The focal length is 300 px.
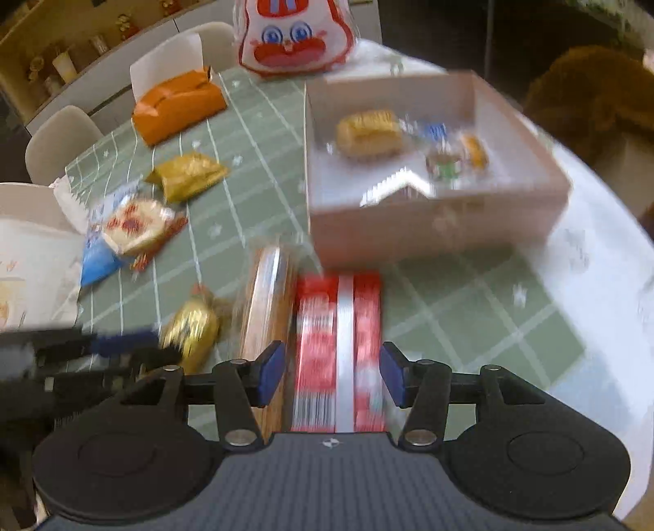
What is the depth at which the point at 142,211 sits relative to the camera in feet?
0.941

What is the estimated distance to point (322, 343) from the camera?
0.196 meters

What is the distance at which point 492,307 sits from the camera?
198 millimetres

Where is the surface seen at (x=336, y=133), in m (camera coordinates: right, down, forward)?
(0.006, -0.159, 0.317)

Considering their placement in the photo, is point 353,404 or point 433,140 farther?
point 433,140

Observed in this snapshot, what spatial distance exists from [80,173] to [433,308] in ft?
2.240

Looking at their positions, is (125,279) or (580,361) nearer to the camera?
(580,361)

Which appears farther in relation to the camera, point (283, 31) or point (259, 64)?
point (259, 64)

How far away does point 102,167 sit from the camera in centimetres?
44.3

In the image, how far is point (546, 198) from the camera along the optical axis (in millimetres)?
179

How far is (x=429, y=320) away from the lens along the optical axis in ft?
0.663

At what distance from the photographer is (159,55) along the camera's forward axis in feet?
1.112

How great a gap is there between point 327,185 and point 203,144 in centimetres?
22.3

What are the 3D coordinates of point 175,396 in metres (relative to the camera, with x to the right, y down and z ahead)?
(-0.041, 0.032, 0.068)

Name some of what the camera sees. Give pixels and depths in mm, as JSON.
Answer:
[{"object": "long brown biscuit pack", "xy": [268, 302], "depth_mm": 201}, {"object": "red-and-white snack pack", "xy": [337, 351], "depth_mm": 192}, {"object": "green checked tablecloth", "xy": [469, 310], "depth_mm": 201}]

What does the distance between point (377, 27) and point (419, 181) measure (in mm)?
1351

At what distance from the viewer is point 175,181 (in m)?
0.299

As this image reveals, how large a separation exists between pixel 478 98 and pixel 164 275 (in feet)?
1.293
